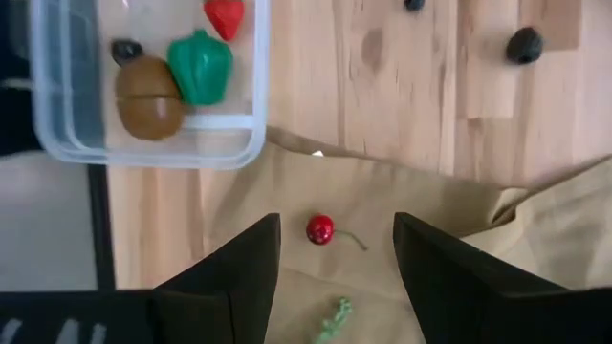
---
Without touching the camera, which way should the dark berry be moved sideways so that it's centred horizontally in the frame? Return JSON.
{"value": "right"}

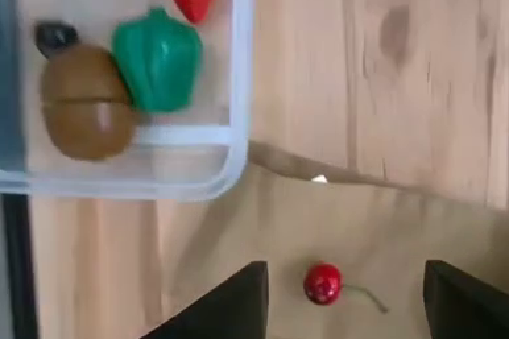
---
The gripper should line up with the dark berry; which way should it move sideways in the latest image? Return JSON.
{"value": "left"}

